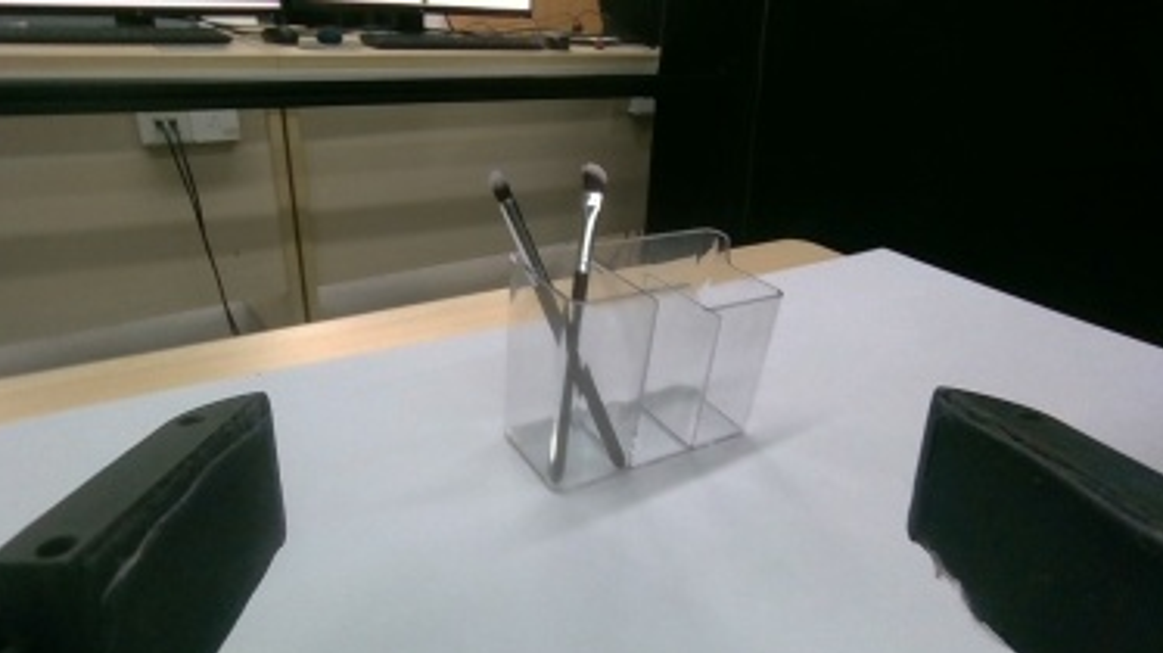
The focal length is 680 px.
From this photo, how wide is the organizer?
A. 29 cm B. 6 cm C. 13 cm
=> C.
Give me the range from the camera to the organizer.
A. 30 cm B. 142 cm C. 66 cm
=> A.
